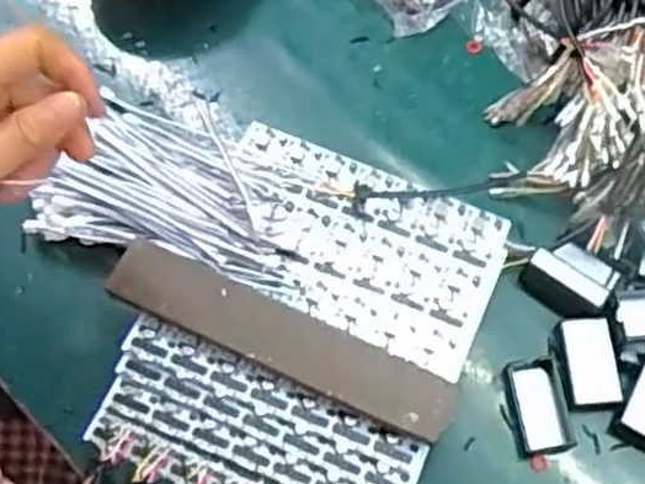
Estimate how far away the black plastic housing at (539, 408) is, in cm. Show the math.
Edge pixels: (524, 362), (549, 457)
Real size ~ 5.8 cm
Size in pixels = sqrt((549 - 524)**2 + (457 - 362)**2) = 98 px
Focal length ~ 800 px
Depth = focal length * real size / size in pixels = 800 * 5.8 / 98 = 47.3 cm
